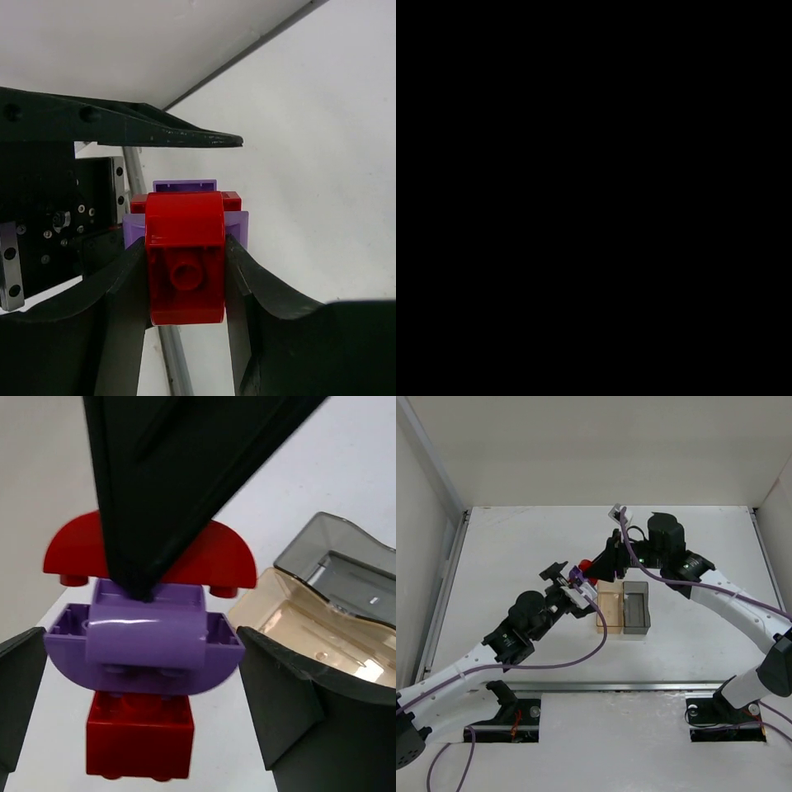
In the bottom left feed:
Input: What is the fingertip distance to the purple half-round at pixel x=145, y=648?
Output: 65 mm
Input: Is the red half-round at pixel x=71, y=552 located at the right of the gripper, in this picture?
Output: no
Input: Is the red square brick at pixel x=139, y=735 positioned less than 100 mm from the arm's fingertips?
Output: yes
